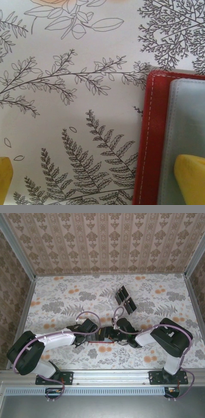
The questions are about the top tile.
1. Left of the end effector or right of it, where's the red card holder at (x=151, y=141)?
right
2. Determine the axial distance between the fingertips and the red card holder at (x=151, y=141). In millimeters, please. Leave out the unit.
9
